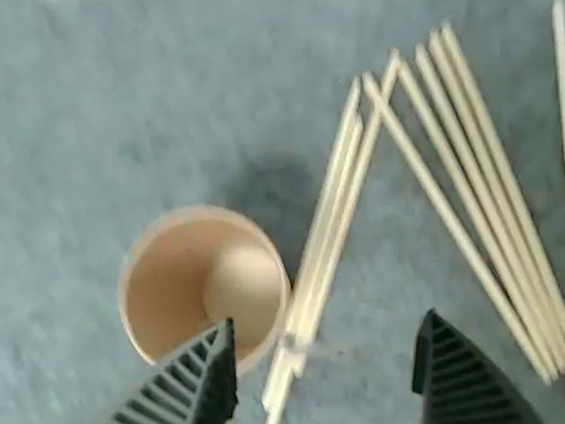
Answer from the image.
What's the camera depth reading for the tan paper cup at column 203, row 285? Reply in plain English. Its depth is about 31.0cm.
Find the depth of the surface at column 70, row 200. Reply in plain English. The camera is 34.1cm from the surface at column 70, row 200.
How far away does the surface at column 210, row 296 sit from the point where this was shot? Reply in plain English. The camera is 31.1cm from the surface at column 210, row 296.
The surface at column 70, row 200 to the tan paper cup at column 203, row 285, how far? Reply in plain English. My estimate is 10.2cm.
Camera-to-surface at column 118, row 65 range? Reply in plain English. Its depth is about 34.4cm.
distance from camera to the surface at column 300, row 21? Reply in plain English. Its depth is about 32.8cm.
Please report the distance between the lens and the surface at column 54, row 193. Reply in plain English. Somewhere near 34.1cm.
